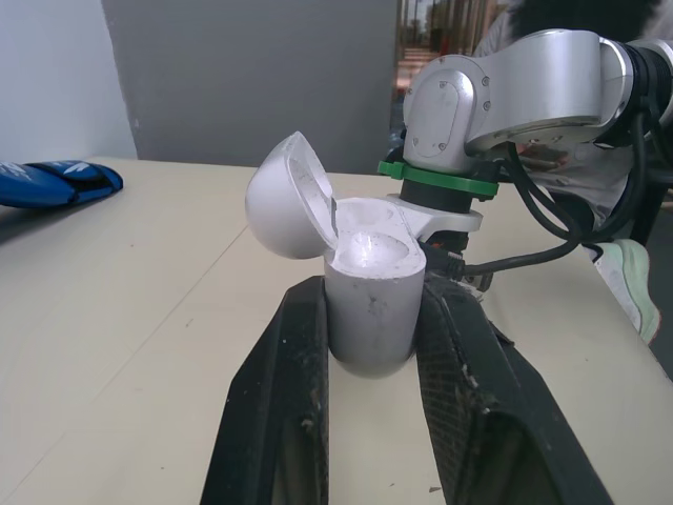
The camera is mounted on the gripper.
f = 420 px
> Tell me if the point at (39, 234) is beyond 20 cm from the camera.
Yep.
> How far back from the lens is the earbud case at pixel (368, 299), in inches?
Depth: 3.1 in.
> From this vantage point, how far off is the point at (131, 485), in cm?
The camera is 22.2 cm from the point at (131, 485).
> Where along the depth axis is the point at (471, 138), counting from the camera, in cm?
I'd say 23.3 cm.
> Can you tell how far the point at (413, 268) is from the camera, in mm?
79 mm from the camera.
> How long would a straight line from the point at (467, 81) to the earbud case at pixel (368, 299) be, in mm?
I get 194 mm.
